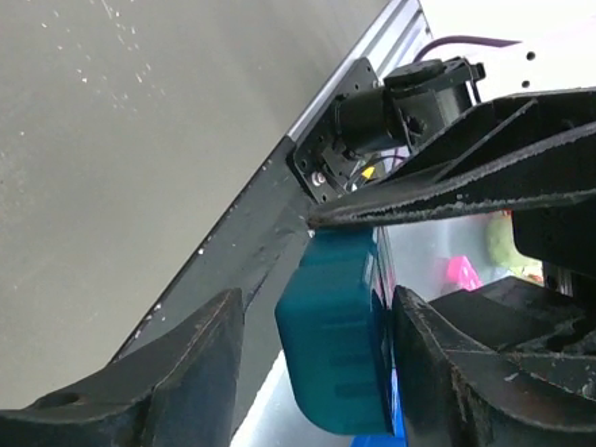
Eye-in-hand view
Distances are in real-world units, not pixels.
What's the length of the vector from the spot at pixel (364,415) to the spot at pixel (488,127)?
Around 0.107 meters
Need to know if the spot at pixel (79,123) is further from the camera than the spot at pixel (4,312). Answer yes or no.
Yes
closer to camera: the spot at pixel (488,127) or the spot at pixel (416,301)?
The spot at pixel (416,301)
